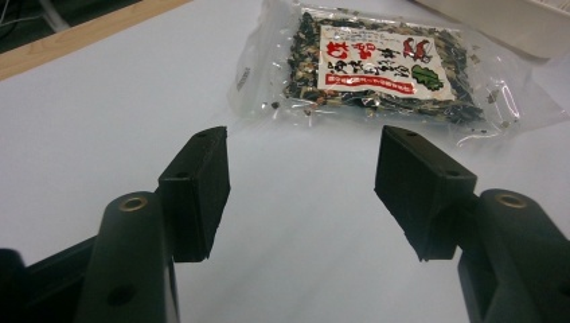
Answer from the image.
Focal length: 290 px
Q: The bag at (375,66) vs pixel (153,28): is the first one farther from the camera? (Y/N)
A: N.
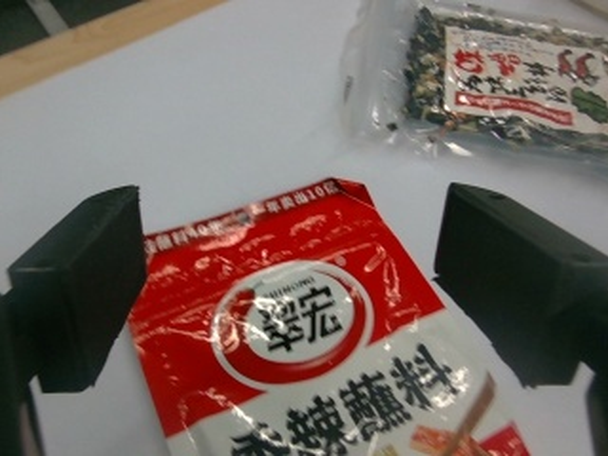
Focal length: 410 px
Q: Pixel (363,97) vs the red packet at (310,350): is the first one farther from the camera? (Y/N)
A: Y.
